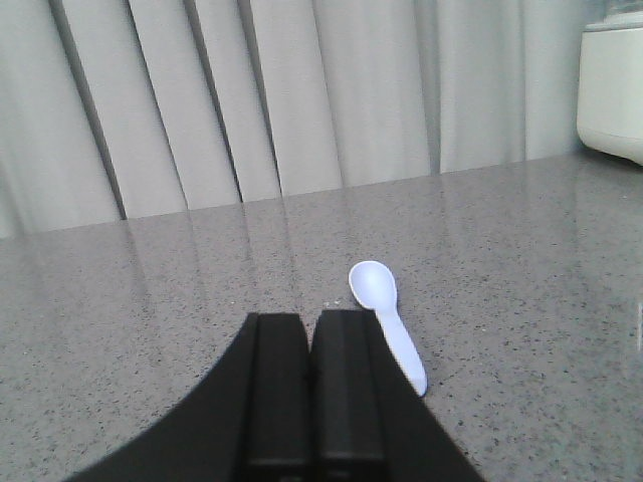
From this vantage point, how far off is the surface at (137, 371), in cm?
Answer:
36.4 centimeters.
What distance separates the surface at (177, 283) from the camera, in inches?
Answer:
19.7 inches.
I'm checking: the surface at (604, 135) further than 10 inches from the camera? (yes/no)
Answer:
Yes.
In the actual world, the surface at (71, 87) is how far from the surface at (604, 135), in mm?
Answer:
700 millimeters.
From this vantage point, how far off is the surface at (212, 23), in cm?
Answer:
64.8 centimeters.
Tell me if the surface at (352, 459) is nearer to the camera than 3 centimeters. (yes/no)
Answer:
No.
